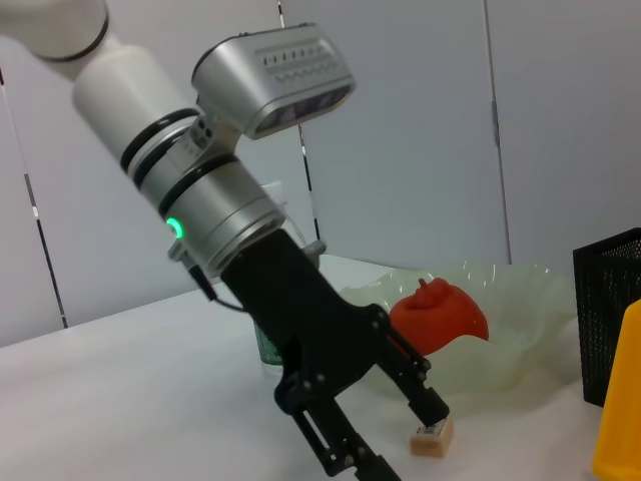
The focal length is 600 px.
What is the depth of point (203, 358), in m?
0.64
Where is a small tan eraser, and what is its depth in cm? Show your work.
Location: (433, 439)
Opposite edges: (411, 437), (452, 437)
Apparent span = 452 − 411 = 41 px
Physical span ≈ 2.9 cm
Distance from the camera = focal length × physical span / apparent span = 600 × 2.9 / 41 = 42.4 cm
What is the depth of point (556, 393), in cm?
44.9
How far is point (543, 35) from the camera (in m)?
0.56
